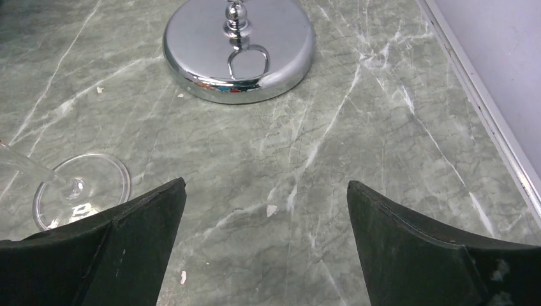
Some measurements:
[request] Okay, the spot at pixel x=406, y=150 versus the spot at pixel x=386, y=64: which one's closer to the camera?
[reply] The spot at pixel x=406, y=150, it seems.
